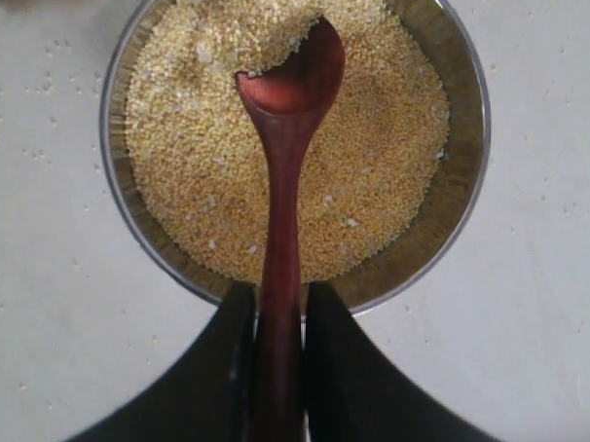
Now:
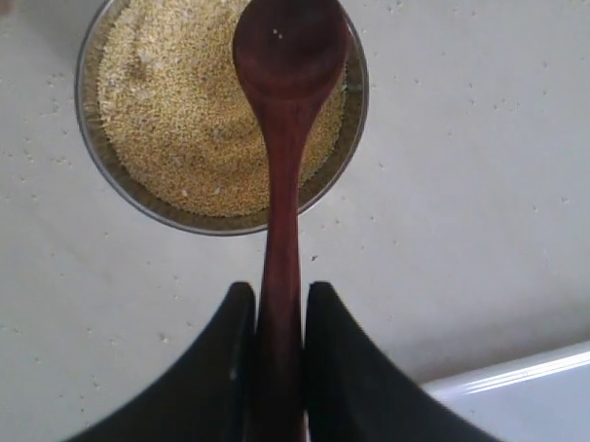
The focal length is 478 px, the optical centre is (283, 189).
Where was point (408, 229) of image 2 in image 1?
[446, 328]
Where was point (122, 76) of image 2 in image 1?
[167, 72]
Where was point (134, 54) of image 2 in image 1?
[191, 47]
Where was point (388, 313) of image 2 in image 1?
hidden
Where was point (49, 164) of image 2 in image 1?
[21, 155]
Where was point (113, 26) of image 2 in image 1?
[174, 3]
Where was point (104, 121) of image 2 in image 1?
[128, 126]
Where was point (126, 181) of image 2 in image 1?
[138, 213]
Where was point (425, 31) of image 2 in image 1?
[516, 105]
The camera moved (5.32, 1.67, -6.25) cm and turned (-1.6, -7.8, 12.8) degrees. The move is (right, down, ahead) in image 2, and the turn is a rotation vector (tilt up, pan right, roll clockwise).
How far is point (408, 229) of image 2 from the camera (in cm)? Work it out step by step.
In image 1: (446, 328)
Lens distortion: small
Corrected for the turn = (446, 328) rotated by (1.6, 7.8, -12.8) degrees = (548, 273)
Parallax in x = 548 − 408 = 140 px
Pixels from centre = 548 − 283 = 265 px
Depth = (focal length × move right − pixels from centre × move ahead) ÷ parallax = (478 × 5.32 − 265 × (-6.25)) ÷ 140 = (2542.96 − (-1656.25)) ÷ 140 = 4199.21 ÷ 140 = 30.0 cm
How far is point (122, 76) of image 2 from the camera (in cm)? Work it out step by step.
In image 1: (167, 72)
Lens distortion: small
Corrected for the turn = (167, 72) rotated by (1.6, 7.8, -12.8) degrees = (209, 82)
Parallax in x = 209 − 122 = 87 px
Pixels from centre = 209 − 283 = -74 px
Depth = (focal length × move right − pixels from centre × move ahead) ÷ parallax = (478 × 5.32 − (-74) × (-6.25)) ÷ 87 = (2542.96 − 462.5) ÷ 87 = 2080.46 ÷ 87 = 23.9 cm
